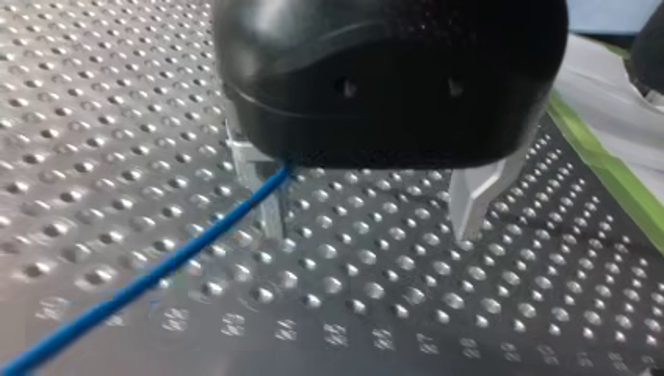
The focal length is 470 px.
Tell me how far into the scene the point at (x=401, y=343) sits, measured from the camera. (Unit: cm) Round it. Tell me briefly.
19 centimeters, roughly.
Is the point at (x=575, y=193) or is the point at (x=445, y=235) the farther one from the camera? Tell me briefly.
The point at (x=575, y=193), by depth.
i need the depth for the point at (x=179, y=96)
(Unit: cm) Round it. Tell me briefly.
Close to 28 centimeters.
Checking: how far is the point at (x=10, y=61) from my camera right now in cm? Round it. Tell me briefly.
26 centimeters, roughly.
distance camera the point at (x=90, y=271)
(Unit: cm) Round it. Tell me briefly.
About 18 centimeters.
